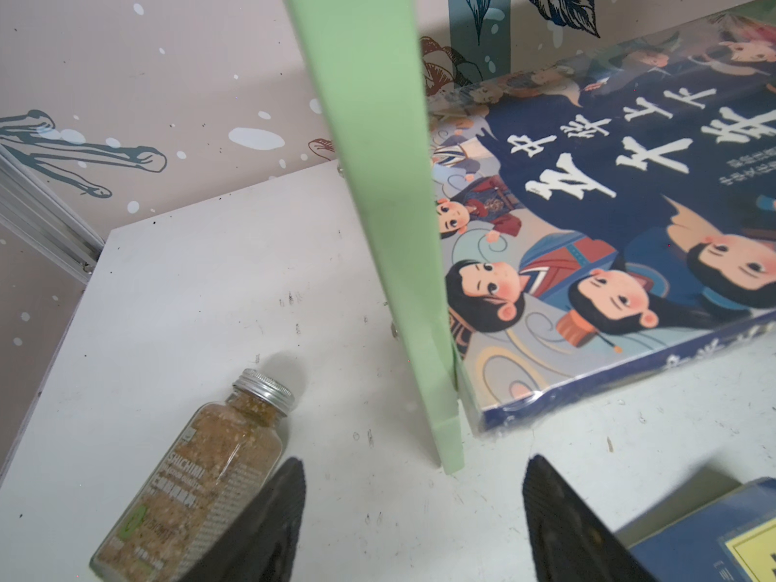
Is the large cartoon book seen at (658, 178) on the left or right of the gripper as seen in the photo?
Confirmed: right.

how far sideways is the cover seen at (751, 538) from the tool tip
(Unit: cm)
Around 16.8 centimetres right.

Is the separation between the spice jar and the tool tip below 30 centimetres? Return a boolean.
true

Moving forward 5 centimetres along where it's aimed, does the hand stay short of the large cartoon book seen at (658, 178)? Return a boolean.
true

How far does the TCP still need to travel forward to reach the level of the cover seen at (751, 538)? (Unit: cm)
2.8 centimetres ahead.

